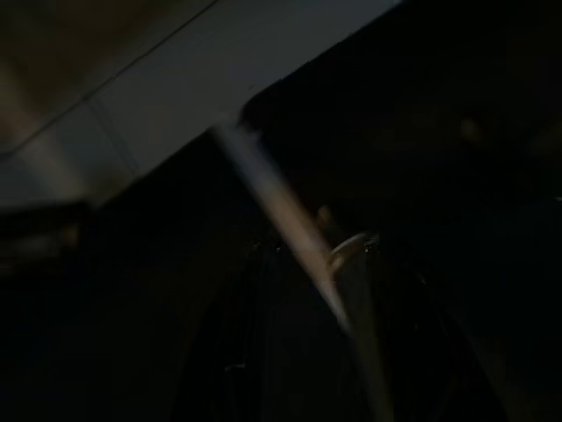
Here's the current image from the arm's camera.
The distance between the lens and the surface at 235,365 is 6.7 cm.
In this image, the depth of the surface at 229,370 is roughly 6.6 cm.
